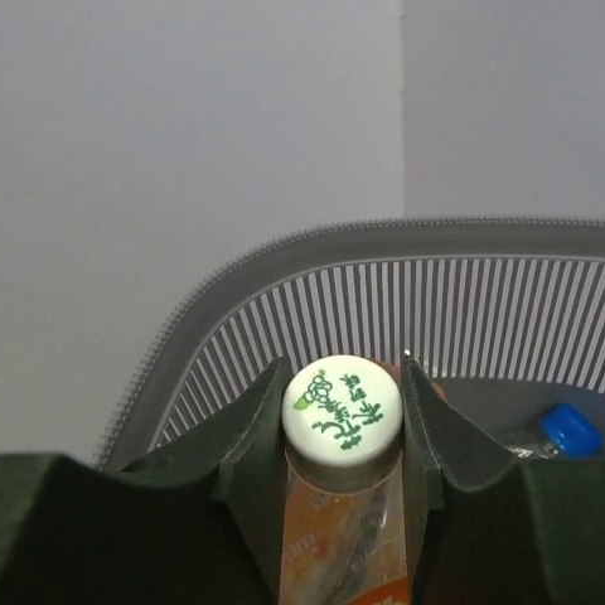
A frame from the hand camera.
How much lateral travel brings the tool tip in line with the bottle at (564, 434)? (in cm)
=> right: 10.8
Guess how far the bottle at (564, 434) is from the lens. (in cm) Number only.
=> 25.9
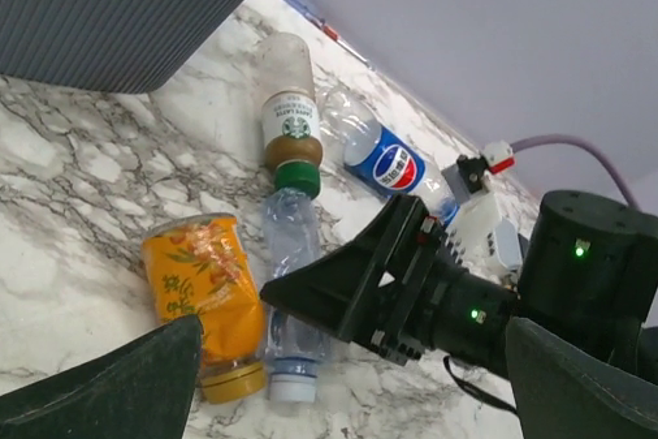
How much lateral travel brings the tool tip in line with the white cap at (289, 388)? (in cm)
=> left: 5.4
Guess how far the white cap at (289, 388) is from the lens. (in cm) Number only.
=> 35.4
